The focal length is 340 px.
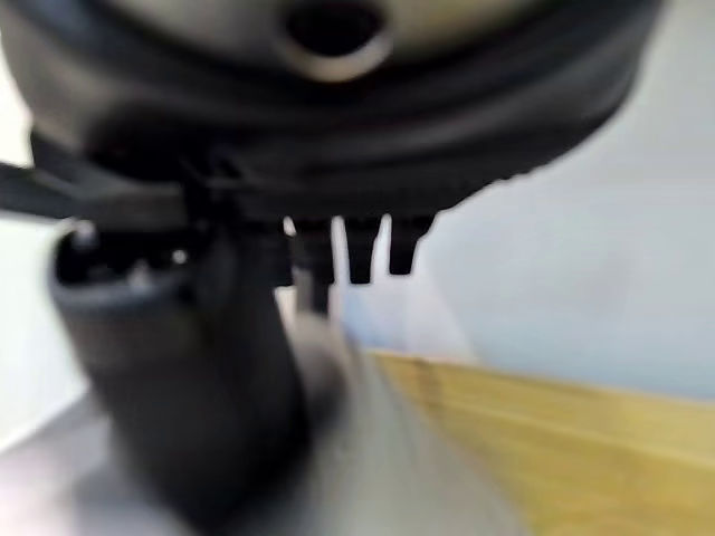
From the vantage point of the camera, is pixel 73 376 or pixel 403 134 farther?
pixel 73 376

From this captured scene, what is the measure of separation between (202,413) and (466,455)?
13.5 cm

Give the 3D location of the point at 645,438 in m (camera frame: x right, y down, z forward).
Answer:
(0.111, 0.062, 0.130)

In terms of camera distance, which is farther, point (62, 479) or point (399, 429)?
point (62, 479)

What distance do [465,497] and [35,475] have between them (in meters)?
0.18

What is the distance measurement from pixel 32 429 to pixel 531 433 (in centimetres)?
23.6

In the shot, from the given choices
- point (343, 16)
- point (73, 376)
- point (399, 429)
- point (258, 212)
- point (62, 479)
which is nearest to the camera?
point (343, 16)

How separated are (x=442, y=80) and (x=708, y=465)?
0.533ft

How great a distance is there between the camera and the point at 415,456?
118 mm

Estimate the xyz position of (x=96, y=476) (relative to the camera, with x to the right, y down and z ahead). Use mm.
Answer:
(-98, 74, 126)

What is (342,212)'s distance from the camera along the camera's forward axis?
0.227 ft

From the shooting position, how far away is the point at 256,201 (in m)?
0.06

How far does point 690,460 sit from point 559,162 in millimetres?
148

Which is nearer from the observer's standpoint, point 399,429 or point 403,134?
point 403,134

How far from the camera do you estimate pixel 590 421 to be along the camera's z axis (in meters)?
0.14

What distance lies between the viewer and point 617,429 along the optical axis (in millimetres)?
136

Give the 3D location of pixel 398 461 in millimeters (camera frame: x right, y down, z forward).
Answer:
(14, 64, 118)

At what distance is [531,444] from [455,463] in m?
0.04

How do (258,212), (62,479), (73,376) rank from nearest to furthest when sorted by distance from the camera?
(258,212) → (62,479) → (73,376)

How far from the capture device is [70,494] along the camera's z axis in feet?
0.42

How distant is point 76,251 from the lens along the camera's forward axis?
0.197 ft

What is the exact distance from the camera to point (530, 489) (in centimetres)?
14.8

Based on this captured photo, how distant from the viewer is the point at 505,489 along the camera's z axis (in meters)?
0.15
